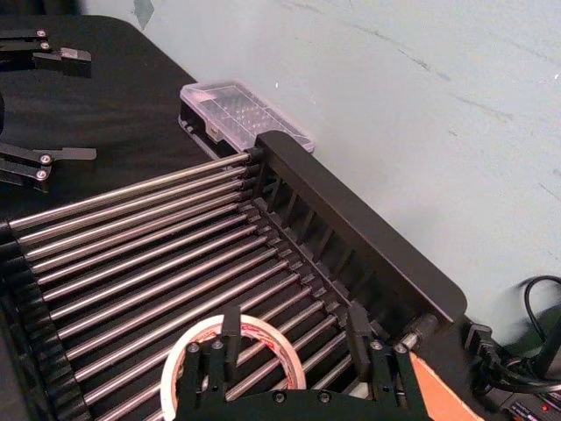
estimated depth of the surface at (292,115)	41.0 cm
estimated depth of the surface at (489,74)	25.0 cm
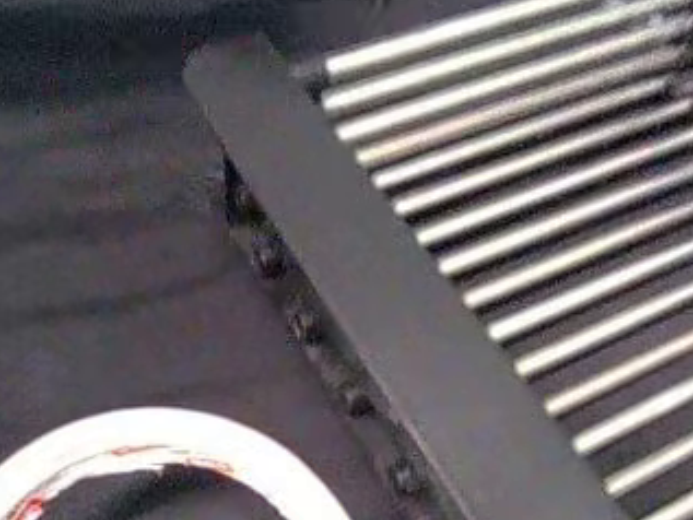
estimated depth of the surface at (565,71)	35.4 cm
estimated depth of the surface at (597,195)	36.3 cm
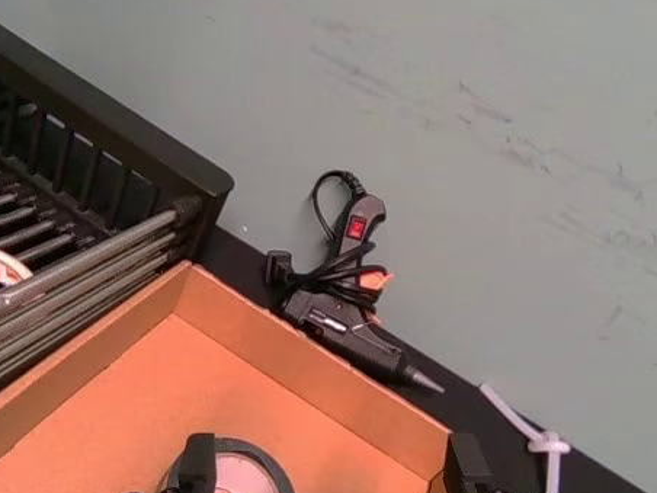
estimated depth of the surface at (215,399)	31.7 cm
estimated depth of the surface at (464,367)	43.0 cm
